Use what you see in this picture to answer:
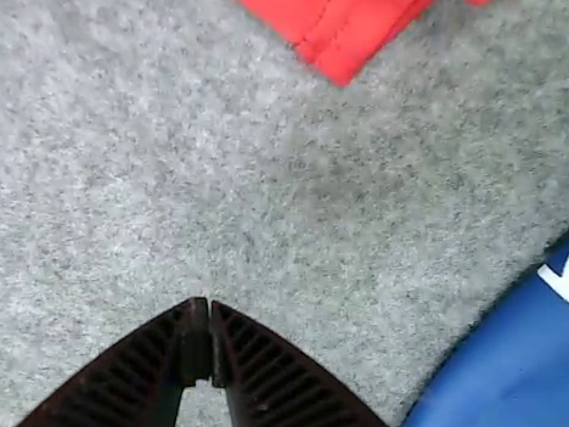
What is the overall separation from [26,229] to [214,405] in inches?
3.74

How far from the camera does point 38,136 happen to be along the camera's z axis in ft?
0.483

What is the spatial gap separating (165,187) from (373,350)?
0.094 metres

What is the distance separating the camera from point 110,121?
0.483 feet

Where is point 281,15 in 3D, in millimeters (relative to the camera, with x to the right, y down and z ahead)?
(-1, -46, 130)

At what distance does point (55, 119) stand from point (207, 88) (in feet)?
0.139

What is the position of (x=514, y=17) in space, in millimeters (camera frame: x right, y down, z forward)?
(56, -48, 144)

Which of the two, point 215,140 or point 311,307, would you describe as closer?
point 215,140

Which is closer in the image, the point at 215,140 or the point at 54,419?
the point at 54,419

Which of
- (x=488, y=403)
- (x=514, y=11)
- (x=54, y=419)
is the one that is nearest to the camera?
(x=54, y=419)

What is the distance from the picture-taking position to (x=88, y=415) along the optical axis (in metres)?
0.089

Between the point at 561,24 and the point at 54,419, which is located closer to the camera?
the point at 54,419

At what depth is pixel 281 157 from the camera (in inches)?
6.18

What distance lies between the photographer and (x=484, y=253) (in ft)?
0.586

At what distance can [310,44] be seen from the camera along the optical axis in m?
0.134

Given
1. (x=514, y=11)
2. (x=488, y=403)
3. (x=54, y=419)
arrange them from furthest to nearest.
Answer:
(x=488, y=403)
(x=514, y=11)
(x=54, y=419)

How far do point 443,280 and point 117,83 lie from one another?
0.117 metres

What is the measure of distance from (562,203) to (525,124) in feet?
0.099

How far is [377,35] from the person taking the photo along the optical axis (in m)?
0.135

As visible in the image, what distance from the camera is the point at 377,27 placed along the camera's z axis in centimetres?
13.4

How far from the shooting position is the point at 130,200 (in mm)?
159

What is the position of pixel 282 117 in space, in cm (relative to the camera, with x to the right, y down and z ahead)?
(-0.1, -2.6, 15.1)
